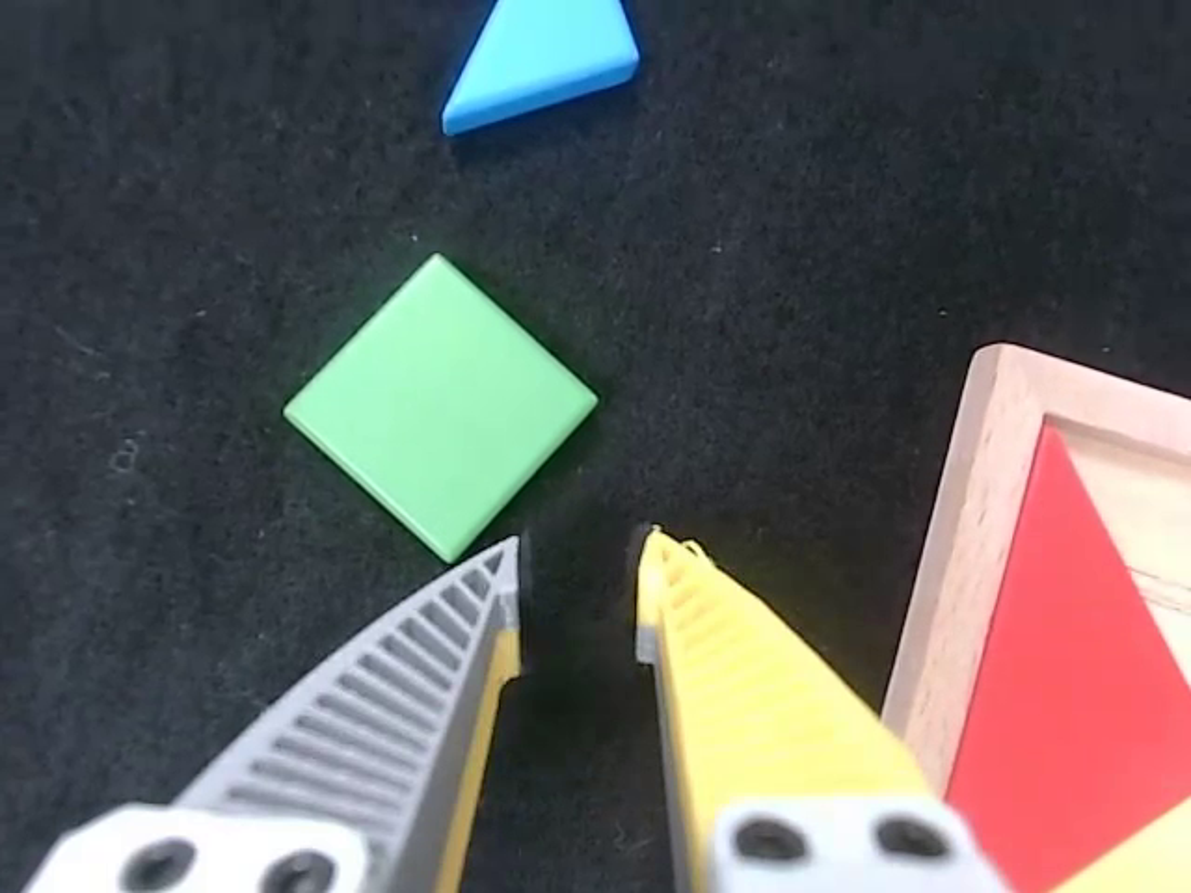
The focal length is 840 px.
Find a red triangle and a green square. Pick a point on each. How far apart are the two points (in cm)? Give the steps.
Red triangle: pixel (1072, 758), depth ≈ 14.3 cm
Green square: pixel (440, 408), depth ≈ 13.0 cm
Difference in the image plane ≈ 12.0 cm
Depth difference = 14.3 - 13.0 = 1.3 cm
Total distance = √(difference in the image plane² + depth difference²) = √(12.0² + 1.3²) = 12.1 cm
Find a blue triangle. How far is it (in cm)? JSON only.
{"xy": [544, 54], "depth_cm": 13.8}
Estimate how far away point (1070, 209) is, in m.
0.156
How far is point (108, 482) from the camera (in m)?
0.133
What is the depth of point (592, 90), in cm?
14.3
